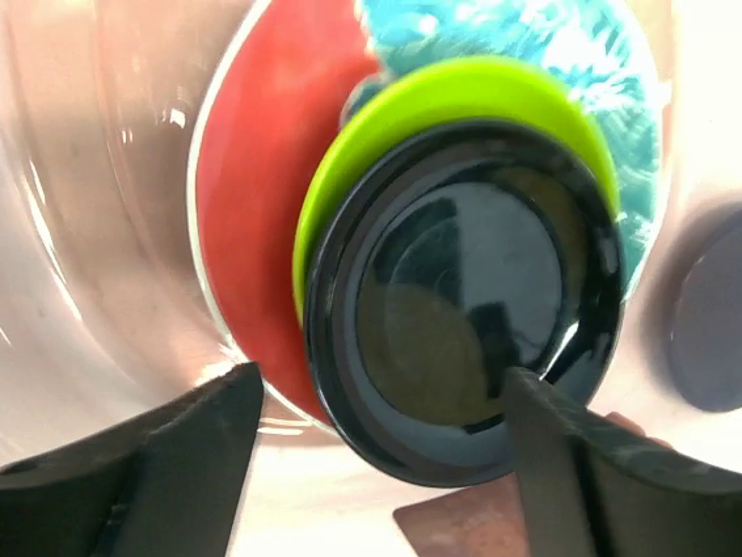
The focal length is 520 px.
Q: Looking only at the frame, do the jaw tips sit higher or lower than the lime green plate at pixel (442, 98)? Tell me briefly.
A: The jaw tips are lower in the frame.
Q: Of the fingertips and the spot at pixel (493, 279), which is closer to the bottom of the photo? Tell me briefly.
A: The fingertips are nearer the bottom of the photo than the spot at pixel (493, 279).
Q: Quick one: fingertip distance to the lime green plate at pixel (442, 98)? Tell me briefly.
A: Straight-line range from the fingertips to the lime green plate at pixel (442, 98): 104 mm.
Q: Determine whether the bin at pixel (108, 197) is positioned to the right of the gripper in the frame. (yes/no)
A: No
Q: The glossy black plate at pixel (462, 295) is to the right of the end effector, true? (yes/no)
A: Yes
